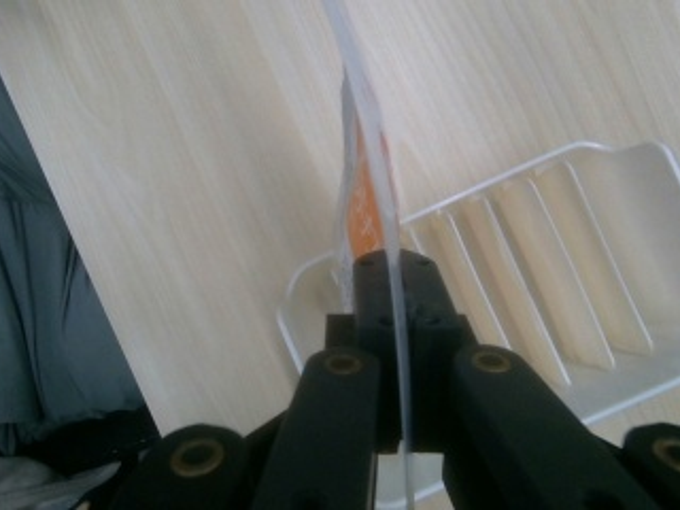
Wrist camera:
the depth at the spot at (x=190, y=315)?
About 34.3 cm.
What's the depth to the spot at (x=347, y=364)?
About 7.5 cm.
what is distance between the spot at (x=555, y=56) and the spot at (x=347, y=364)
About 34.2 cm.
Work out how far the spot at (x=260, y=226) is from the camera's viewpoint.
About 34.1 cm.
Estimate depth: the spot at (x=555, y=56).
About 33.2 cm.
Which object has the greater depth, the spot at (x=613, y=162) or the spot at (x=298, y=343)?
The spot at (x=298, y=343).
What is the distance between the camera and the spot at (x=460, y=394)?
About 6.9 cm.
